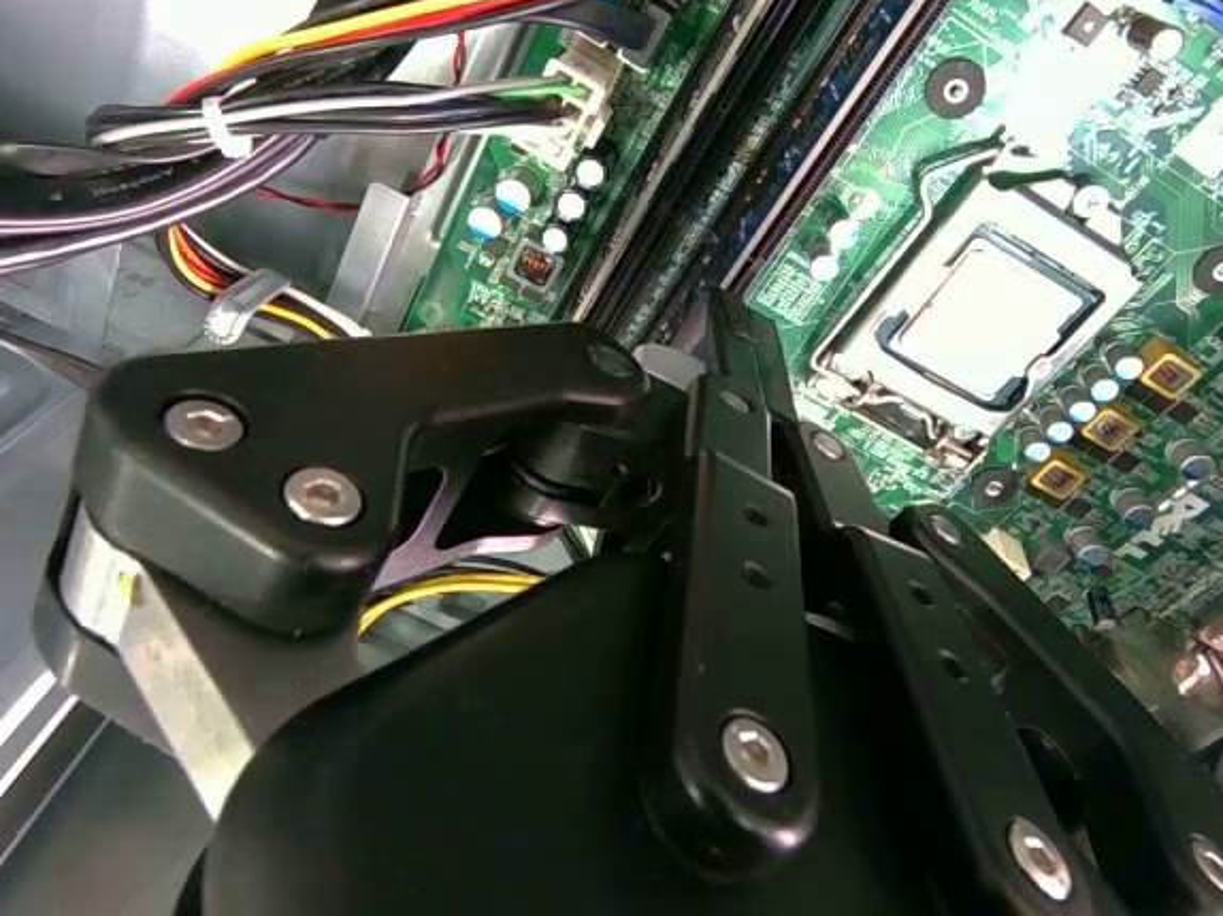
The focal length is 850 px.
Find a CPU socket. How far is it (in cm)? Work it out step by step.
Position in the image: (1008, 277)
Endpoints: (867, 418), (1095, 190)
Size in the image = √((1095 - 867)² + (418 - 190)²) = 322 px
Actual size ≈ 7.3 cm
Distance from the camera = focal length · actual size / size in the image = 850 · 7.3 / 322 = 19.3 cm
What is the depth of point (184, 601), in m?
0.071
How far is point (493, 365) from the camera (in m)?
0.104
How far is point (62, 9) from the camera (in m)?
0.198
